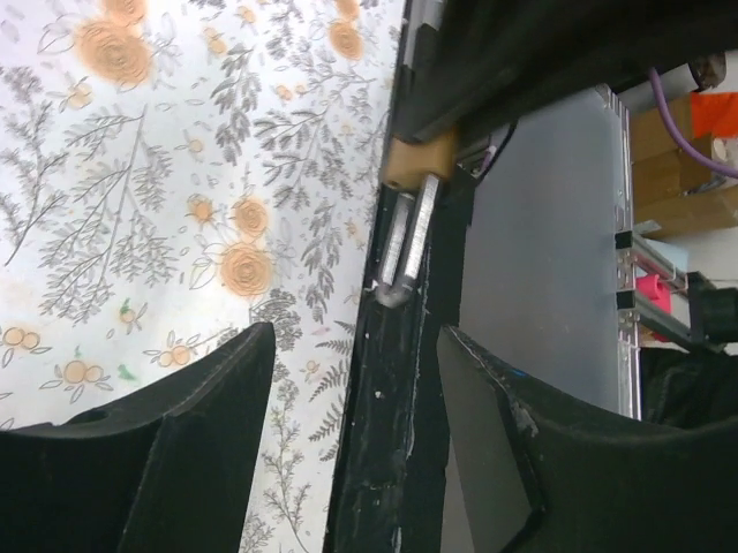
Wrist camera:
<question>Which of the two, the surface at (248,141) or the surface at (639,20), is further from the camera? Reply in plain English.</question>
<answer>The surface at (248,141) sits farther back.</answer>
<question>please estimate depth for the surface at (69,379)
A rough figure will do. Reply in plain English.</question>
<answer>It's about 26 cm away.</answer>
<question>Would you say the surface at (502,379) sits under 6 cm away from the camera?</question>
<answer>nope</answer>
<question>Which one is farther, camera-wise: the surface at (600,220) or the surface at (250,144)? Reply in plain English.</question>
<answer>The surface at (600,220), it's more distant.</answer>
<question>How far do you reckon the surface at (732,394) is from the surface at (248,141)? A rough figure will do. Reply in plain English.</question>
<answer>95 cm or so.</answer>
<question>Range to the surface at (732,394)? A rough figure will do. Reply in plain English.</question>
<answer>That's 82 cm.</answer>
